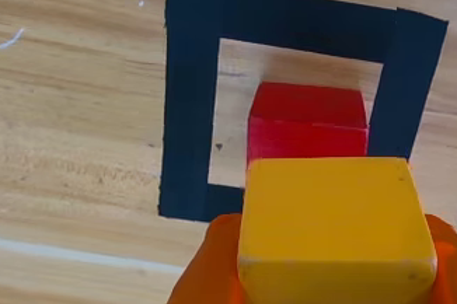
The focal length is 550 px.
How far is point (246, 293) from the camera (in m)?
0.12
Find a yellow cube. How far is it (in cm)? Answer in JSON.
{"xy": [337, 251], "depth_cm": 12.0}
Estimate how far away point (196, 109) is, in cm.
22.0
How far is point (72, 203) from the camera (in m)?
0.24
